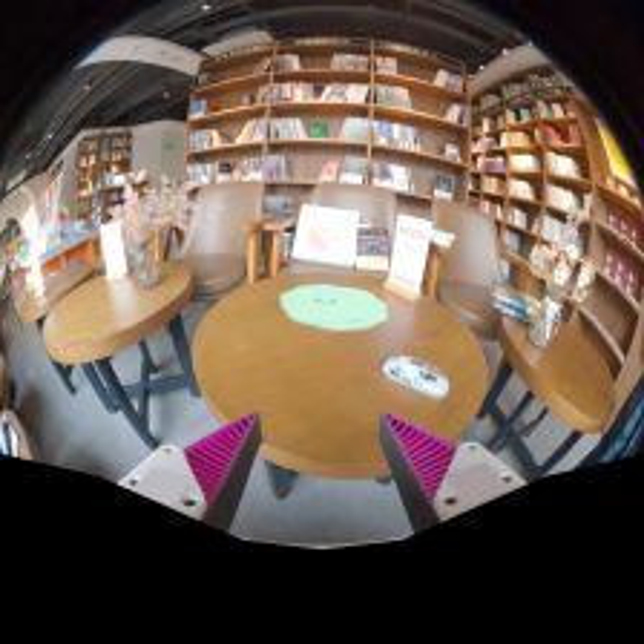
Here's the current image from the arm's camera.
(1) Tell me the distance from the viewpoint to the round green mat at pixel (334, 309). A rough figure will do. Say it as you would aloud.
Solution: fifty-eight centimetres
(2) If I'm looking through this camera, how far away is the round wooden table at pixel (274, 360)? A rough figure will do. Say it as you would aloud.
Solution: forty-one centimetres
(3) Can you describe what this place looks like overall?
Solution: It looks like a bookshop or reading café, with tall wooden shelves of books along the walls and a dark ceiling. Wooden tables and padded chairs stand on a grey floor, and dried flowers in vases decorate the side tables. A gripper with two fingers reaches in from the bottom of the view.
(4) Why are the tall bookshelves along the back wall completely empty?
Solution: They aren't empty; the shelves along the back wall hold many books.
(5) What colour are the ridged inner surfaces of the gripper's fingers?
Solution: Bright magenta pink
